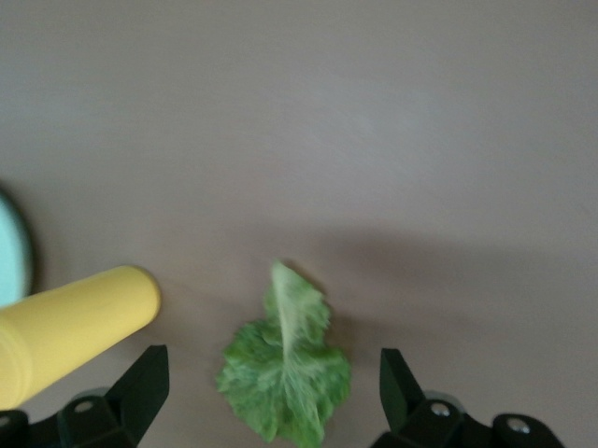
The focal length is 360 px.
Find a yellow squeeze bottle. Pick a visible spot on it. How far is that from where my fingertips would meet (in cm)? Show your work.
Where the fingertips would meet: pixel (277, 357), depth ≈ 16.4 cm
Yellow squeeze bottle: pixel (59, 327), depth ≈ 24.3 cm
Forward = object depth - fingertip depth = 24.3 - 16.4 = 7.9 cm
Right of the fingertips ≈ -15.4 cm
Down from the fingertips ≈ 0.9 cm
Straight-line distance = sqrt(forward^2 + right^2 + down^2) = sqrt(7.9^2 + (-15.4)^2 + 0.9^2) = 17.3 cm
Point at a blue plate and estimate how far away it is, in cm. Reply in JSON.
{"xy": [15, 249], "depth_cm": 37.2}
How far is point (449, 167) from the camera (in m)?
0.281
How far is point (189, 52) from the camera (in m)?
0.315
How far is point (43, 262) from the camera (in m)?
0.375
